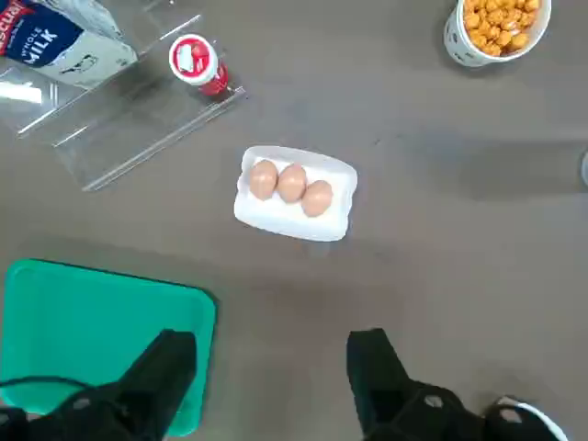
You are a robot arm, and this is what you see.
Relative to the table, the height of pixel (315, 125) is 0.000 m.
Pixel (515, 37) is 0.042 m above the table.
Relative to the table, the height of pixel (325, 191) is 0.028 m.
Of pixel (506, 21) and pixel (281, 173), pixel (506, 21) is higher.
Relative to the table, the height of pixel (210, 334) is 0.016 m.
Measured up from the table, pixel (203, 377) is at 0.017 m.
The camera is 0.551 m above the table.
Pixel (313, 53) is 0.000 m above the table.
